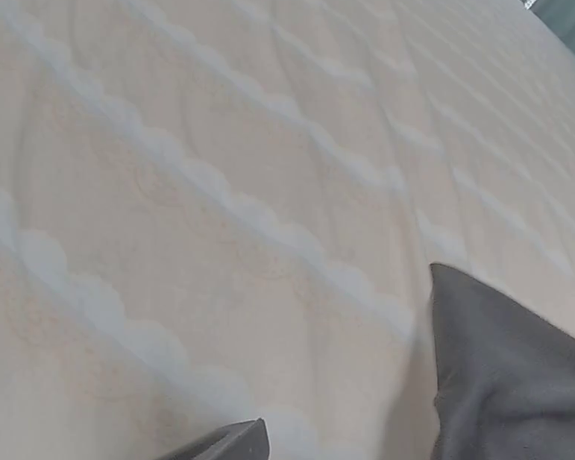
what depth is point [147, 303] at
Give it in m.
I'd say 0.153 m.
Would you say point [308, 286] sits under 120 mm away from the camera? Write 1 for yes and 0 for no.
0
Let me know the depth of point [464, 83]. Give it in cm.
Close to 37.4 cm.
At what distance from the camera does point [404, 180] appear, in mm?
That's 244 mm.
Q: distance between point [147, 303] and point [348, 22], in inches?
Around 12.1 in.
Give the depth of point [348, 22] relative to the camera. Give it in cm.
Somewhere near 34.1 cm.
